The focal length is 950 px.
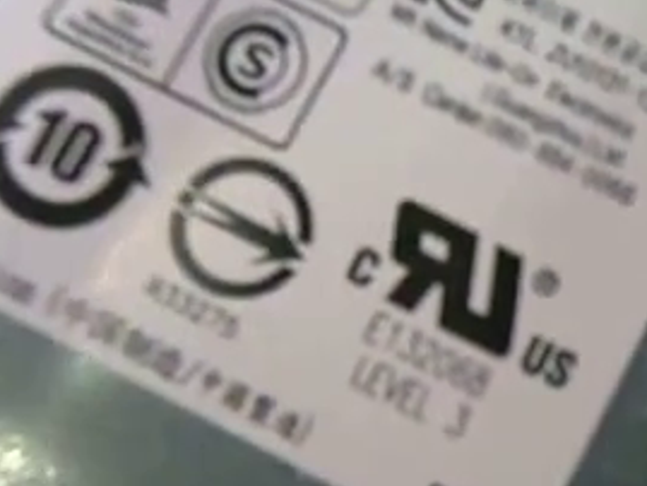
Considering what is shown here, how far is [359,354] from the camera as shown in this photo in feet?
0.130

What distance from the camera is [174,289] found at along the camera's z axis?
0.135ft

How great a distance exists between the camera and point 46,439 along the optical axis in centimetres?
4.1

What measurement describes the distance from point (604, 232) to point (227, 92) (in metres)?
0.017

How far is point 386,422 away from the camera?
0.128ft

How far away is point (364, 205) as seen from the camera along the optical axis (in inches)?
1.60

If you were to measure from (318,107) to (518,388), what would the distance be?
1.5cm

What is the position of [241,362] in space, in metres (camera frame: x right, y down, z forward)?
(-0.003, 0.005, 0.040)

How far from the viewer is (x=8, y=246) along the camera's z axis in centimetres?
4.3

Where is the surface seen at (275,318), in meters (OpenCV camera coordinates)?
(-0.002, 0.003, 0.040)

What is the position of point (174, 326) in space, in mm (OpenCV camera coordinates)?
(-6, 4, 41)

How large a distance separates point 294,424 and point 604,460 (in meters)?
0.013

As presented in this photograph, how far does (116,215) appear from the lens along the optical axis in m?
0.042

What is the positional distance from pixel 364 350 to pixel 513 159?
0.010 m

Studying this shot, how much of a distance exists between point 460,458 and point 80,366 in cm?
1.6

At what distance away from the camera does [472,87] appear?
4.1 centimetres

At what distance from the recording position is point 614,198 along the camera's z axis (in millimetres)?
39
